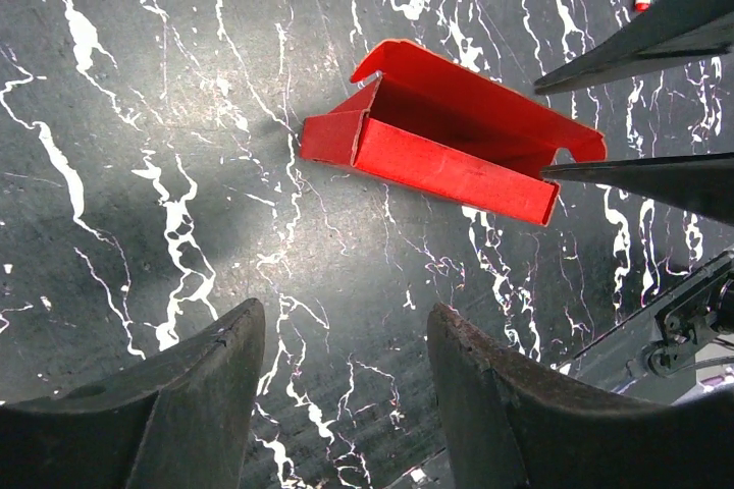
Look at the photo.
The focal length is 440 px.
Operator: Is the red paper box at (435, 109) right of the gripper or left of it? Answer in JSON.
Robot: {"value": "right"}
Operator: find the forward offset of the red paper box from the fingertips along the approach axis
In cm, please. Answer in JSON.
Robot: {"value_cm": 11.4}
